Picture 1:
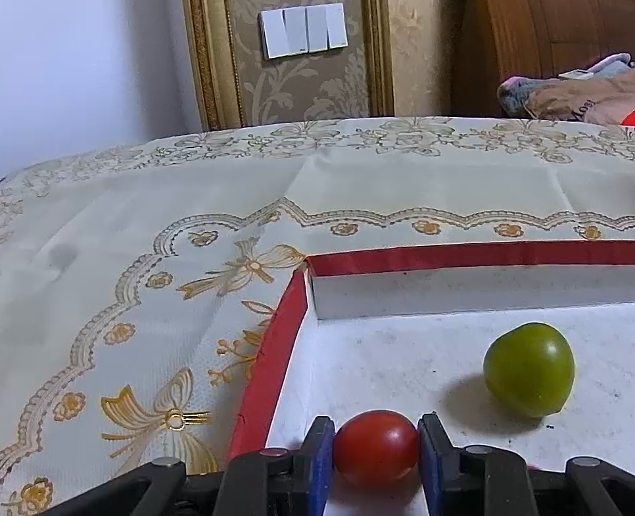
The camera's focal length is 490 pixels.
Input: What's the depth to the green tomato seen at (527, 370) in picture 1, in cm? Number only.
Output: 15.5
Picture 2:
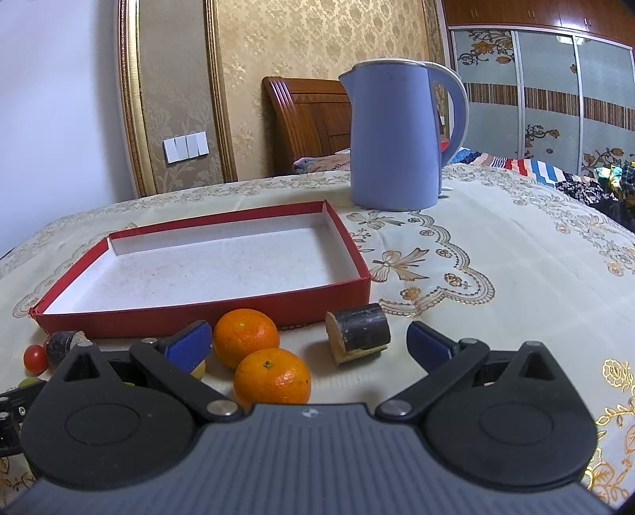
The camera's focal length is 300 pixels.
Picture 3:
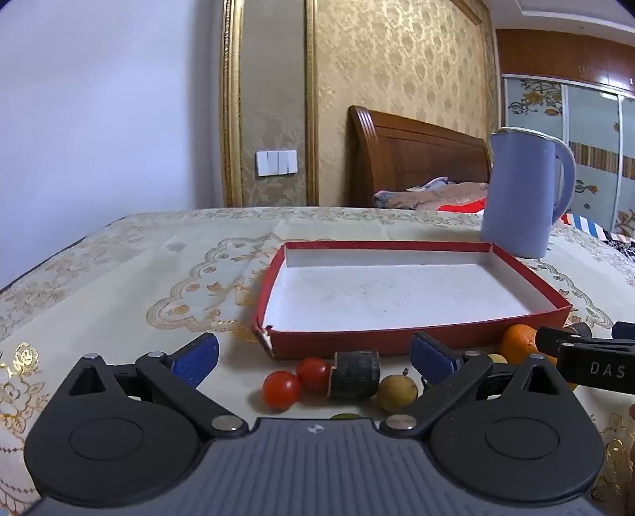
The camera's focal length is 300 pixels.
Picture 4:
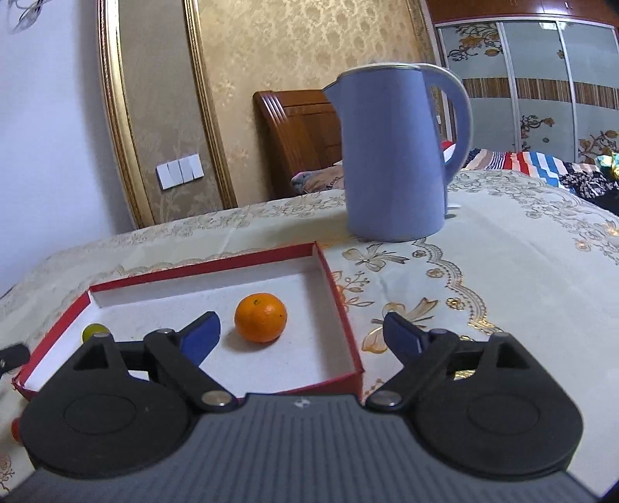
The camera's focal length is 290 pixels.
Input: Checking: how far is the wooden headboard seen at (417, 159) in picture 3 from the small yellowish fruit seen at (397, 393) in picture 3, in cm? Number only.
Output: 157.4
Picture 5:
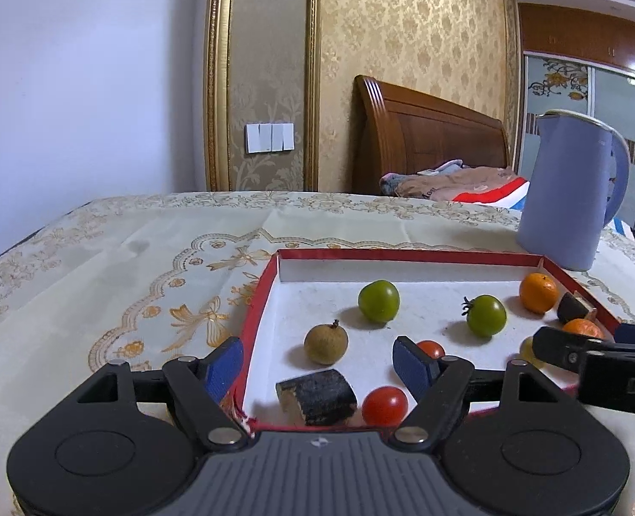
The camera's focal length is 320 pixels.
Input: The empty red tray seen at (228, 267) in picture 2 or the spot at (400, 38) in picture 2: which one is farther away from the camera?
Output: spot at (400, 38) in picture 2
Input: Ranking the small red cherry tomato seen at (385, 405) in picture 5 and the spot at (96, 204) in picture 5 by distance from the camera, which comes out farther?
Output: spot at (96, 204) in picture 5
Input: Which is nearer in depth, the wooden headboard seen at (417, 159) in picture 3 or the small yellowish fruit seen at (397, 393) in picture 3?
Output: small yellowish fruit
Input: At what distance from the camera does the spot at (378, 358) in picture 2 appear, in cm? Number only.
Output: 18.1
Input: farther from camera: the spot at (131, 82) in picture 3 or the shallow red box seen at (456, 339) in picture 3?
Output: spot at (131, 82) in picture 3
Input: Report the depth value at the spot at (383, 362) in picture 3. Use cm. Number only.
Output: 22.8
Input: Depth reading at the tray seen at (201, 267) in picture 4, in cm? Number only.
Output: 31.7
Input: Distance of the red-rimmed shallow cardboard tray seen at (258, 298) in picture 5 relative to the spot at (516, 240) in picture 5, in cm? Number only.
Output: 43.5
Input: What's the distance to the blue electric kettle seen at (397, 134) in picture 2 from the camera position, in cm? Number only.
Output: 38.9
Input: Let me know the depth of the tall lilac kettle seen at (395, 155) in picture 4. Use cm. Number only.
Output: 33.1
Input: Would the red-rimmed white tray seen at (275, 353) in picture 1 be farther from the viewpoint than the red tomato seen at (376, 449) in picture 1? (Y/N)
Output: Y.
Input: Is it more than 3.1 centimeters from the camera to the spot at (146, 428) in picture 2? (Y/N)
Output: Y.
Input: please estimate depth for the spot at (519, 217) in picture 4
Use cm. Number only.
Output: 35.1
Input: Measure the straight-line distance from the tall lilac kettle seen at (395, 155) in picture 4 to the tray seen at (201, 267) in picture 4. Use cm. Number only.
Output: 26.8
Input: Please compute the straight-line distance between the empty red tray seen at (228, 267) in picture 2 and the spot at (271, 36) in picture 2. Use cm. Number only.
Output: 132.6
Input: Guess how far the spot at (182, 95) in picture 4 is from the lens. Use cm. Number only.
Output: 90.6
